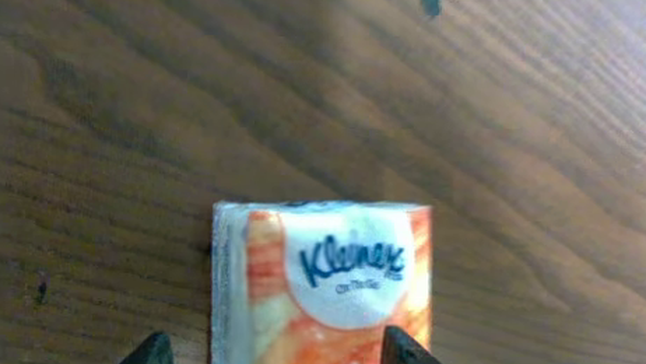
Q1. depth from camera for the surface at <416, 354>
A1. 0.080 m

Q2. I want to know how far the small orange kleenex tissue pack at <324, 302> is from the camera.
A2. 0.094 m

Q3. Give me the direct distance from the small orange kleenex tissue pack at <324, 302> to the surface at <454, 49>.
A3. 0.107 m

Q4. The surface at <62, 244> or the surface at <454, 49>: which one is nearer the camera?
A4. the surface at <62, 244>

Q5. Tell me how far it is between the surface at <199, 251> and the surface at <465, 259>.
A5. 0.097 m

Q6. Along the viewing direction, how far away is the surface at <81, 145>?
A6. 0.096 m

